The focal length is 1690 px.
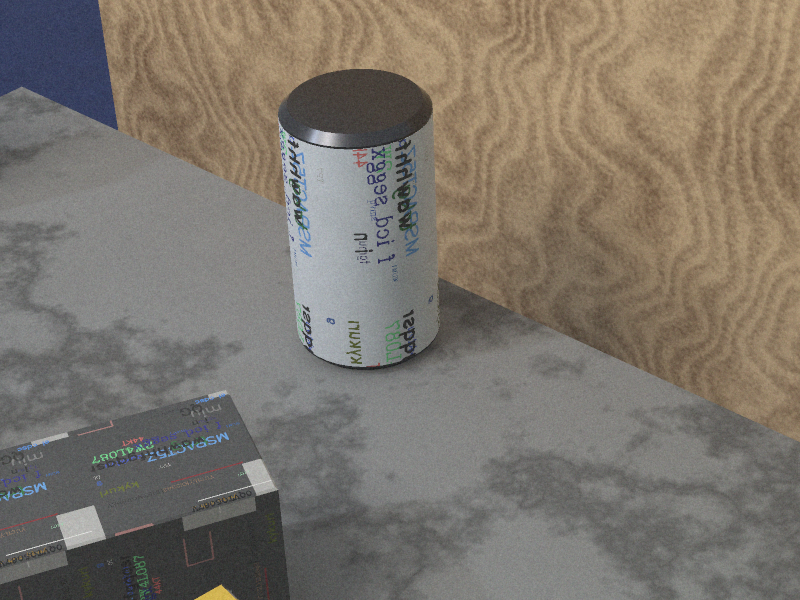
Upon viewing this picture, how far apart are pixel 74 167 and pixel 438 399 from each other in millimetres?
290

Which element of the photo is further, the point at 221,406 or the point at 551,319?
the point at 551,319

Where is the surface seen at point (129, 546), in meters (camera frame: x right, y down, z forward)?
(-0.093, 0.084, 0.578)

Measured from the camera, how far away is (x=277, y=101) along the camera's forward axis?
96.8cm

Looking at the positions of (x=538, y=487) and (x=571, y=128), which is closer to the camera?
(x=538, y=487)

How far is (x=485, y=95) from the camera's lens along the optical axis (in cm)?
85.1

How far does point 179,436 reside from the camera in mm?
615

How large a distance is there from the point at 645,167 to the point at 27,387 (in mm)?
304

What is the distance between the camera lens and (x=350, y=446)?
72.1 cm

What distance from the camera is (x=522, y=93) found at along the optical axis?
32.77 inches

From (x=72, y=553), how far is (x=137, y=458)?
0.05 meters

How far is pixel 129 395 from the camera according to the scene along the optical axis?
0.76 meters

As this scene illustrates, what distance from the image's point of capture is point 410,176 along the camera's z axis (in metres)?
0.71

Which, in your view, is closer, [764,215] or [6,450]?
[6,450]

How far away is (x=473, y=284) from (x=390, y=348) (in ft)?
0.59

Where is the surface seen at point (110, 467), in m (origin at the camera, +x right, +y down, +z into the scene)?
(-0.103, 0.060, 0.602)

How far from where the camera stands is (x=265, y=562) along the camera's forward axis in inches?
23.86
